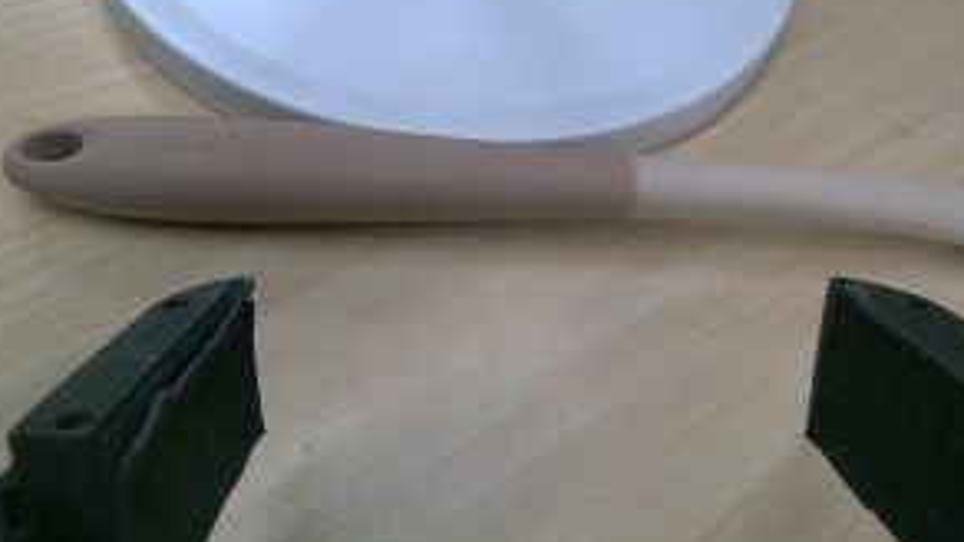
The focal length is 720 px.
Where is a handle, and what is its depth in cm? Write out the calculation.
Location: (153, 166)
Endpoints: (4, 168), (632, 168)
Size in the image = 632 − 4 = 628 px
True size ≈ 13.1 cm
Depth = focal length × true size ÷ size in the image = 720 × 13.1 ÷ 628 = 15.0 cm
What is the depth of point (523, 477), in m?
0.135
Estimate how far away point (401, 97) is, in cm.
16.7
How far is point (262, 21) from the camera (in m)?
0.175
